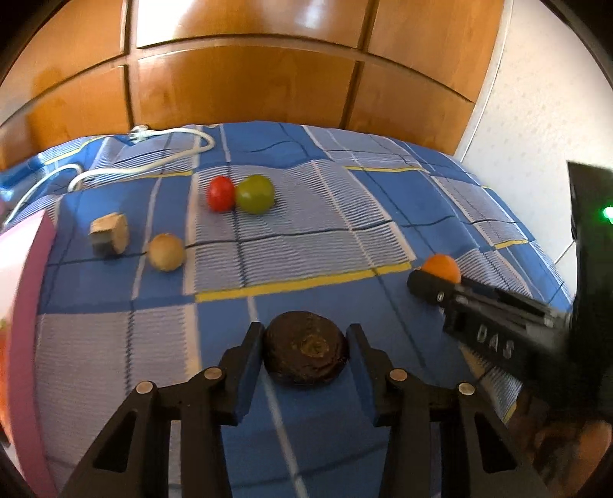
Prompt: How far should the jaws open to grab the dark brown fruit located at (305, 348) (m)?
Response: 0.040

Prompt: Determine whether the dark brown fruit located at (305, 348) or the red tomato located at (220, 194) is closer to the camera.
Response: dark brown fruit

